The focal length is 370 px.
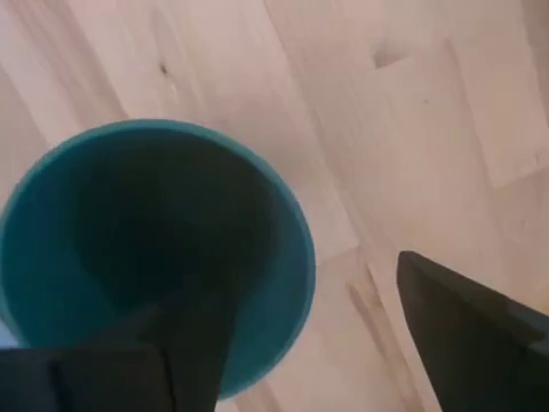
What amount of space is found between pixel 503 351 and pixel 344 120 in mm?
170

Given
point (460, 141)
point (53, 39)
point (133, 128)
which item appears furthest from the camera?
point (460, 141)

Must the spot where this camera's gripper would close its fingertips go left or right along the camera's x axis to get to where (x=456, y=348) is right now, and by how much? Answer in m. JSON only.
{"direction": "right", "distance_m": 0.022}

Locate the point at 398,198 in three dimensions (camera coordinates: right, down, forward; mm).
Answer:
(77, -5, 227)

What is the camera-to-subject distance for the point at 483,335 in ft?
0.218

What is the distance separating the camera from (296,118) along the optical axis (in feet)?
0.698

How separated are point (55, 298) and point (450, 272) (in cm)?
11.4

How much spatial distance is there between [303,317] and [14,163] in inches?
7.45

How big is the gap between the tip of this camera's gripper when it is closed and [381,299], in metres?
0.150

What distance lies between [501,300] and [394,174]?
0.159m

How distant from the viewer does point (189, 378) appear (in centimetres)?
6.5

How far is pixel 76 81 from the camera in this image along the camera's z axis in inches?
7.92

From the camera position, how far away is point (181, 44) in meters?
0.200

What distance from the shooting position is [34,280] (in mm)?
110

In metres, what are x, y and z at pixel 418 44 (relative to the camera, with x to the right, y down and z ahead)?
(0.082, -0.093, 0.208)

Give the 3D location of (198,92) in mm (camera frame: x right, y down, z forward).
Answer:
(-41, -63, 206)

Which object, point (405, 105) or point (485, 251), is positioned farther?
point (485, 251)

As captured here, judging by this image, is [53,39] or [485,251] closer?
[53,39]

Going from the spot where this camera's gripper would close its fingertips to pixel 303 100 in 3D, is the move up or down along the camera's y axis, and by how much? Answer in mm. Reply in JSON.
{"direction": "up", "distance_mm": 79}

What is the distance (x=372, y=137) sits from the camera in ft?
0.714

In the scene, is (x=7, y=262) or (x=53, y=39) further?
(x=53, y=39)

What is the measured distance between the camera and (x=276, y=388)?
25.1 cm

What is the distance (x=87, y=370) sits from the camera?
1.49 inches

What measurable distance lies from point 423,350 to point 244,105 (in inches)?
6.30

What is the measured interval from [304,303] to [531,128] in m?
0.206

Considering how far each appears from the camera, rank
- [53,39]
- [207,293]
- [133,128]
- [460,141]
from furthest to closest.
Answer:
[460,141] > [53,39] > [133,128] > [207,293]

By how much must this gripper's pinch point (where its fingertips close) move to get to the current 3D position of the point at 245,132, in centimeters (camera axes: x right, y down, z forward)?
(-3.2, -6.1, 10.4)
